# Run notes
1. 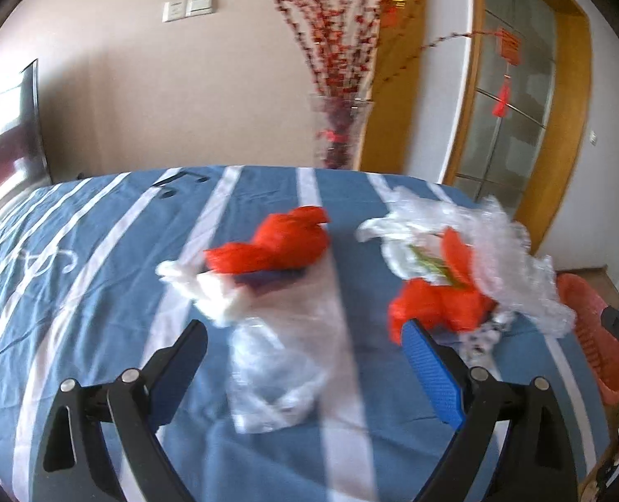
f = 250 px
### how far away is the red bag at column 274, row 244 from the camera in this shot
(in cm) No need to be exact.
21

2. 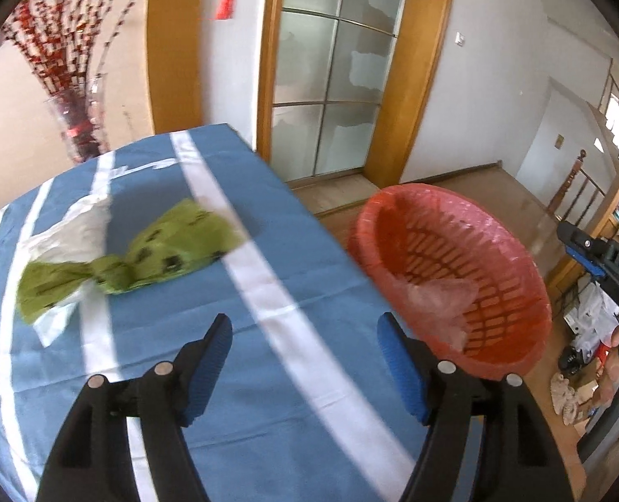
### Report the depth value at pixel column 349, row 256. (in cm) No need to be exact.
21

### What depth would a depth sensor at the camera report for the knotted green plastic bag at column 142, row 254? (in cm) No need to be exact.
17

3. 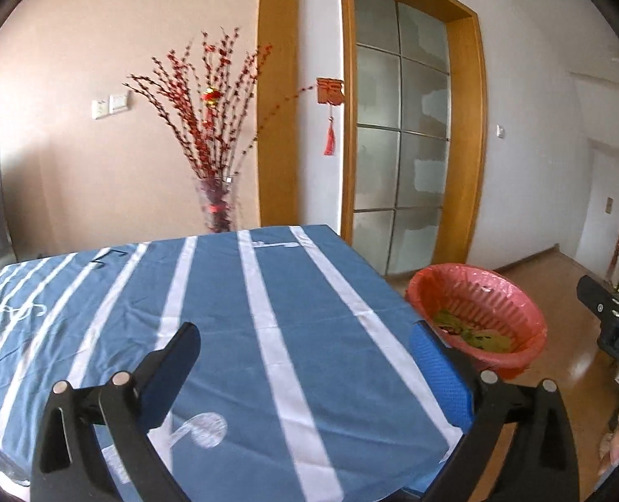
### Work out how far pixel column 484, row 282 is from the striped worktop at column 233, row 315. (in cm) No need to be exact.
50

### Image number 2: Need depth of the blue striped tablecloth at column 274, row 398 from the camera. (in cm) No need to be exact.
13

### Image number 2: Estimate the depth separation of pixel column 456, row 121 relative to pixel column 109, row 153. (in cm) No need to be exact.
122

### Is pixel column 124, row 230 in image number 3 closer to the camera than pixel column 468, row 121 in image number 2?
Yes

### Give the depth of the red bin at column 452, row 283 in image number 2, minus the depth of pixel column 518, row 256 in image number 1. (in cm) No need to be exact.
15

